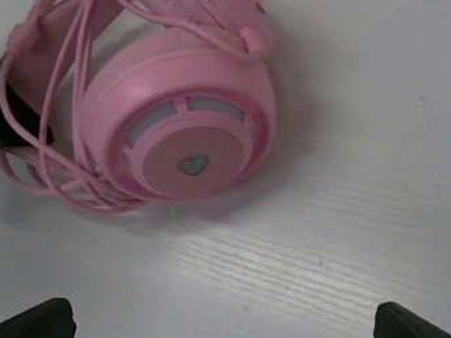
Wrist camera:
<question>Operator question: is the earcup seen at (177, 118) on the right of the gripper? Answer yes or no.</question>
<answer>no</answer>
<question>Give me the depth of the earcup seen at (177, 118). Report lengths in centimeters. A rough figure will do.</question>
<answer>25</answer>
